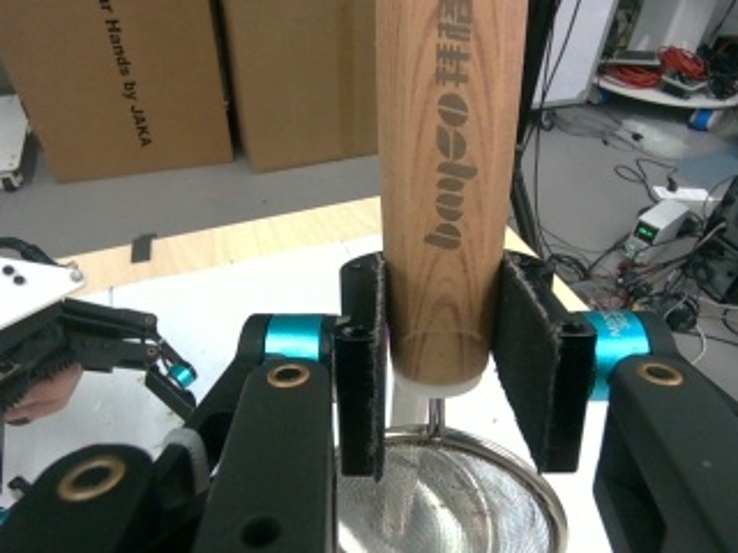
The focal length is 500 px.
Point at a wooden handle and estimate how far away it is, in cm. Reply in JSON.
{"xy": [448, 40], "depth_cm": 8.1}
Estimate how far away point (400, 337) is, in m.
0.10
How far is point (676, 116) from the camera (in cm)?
269.6
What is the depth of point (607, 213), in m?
1.95
